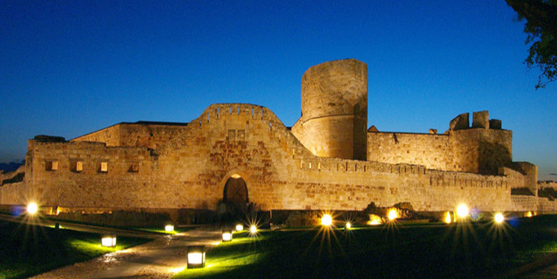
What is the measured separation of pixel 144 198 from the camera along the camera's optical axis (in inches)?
773

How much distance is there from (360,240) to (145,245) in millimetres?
6623

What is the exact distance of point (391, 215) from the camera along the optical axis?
18.6 meters

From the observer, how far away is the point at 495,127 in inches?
1250

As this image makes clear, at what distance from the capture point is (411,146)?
30.6 metres

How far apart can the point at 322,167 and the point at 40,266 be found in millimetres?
13425

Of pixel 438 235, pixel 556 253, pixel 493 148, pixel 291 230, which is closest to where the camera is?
pixel 556 253

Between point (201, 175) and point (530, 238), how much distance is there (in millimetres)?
14068

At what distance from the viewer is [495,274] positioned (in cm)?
625

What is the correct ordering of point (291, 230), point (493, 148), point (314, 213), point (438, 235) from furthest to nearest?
1. point (493, 148)
2. point (314, 213)
3. point (291, 230)
4. point (438, 235)

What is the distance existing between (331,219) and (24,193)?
49.9 feet

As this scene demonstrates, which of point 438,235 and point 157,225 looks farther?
point 157,225

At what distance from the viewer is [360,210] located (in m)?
20.2

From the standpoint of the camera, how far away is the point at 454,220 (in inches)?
766

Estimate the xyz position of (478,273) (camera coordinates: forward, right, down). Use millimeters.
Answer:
(6445, 3124, 2081)

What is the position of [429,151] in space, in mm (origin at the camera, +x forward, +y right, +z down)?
(30953, 11296, 861)

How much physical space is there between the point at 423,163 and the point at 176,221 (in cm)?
1928

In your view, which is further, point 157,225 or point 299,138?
point 299,138

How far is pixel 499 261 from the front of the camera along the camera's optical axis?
23.4ft

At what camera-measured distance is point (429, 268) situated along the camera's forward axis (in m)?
6.84

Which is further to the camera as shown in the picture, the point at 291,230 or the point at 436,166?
the point at 436,166

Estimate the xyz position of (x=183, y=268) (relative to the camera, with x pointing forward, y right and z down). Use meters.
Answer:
(9.39, -2.16, 2.94)

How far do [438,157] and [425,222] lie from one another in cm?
1569
